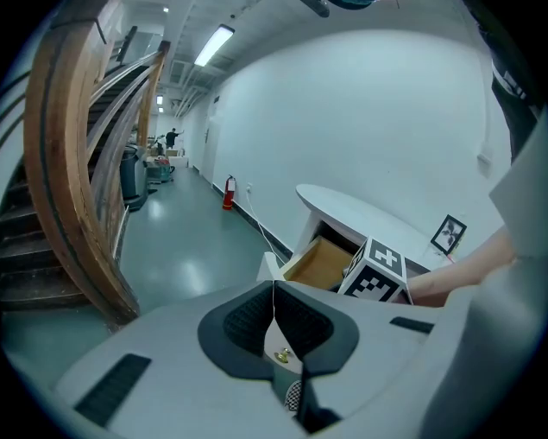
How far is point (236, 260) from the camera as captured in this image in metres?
1.098

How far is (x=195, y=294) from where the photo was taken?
73.8 cm

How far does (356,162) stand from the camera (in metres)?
0.716

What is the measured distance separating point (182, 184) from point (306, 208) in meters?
2.487

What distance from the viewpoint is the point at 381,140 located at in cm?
58.1

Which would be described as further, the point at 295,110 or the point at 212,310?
the point at 295,110

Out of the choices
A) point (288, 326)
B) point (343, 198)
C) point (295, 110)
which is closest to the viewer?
point (288, 326)

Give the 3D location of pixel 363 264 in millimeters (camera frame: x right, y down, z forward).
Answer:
(109, 55, 138)

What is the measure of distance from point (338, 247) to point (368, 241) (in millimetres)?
269

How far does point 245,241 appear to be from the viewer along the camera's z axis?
1.343 m

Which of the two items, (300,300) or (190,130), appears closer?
(300,300)

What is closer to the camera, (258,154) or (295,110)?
(295,110)

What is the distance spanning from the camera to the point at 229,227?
148.2cm

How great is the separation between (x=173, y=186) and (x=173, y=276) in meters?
2.030

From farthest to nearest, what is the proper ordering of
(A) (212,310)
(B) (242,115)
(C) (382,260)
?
(B) (242,115)
(C) (382,260)
(A) (212,310)

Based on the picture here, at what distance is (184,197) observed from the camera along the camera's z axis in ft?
5.965

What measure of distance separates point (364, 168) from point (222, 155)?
210.6cm

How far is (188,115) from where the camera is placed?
11.906 ft

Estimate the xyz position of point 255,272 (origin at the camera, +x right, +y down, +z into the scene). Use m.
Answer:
(-0.156, 0.441, 1.038)

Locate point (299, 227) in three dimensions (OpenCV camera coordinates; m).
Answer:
(0.222, 0.071, 1.113)

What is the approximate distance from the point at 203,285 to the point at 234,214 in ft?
3.593

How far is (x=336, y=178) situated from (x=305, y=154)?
329 millimetres

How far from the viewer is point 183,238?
1129 mm
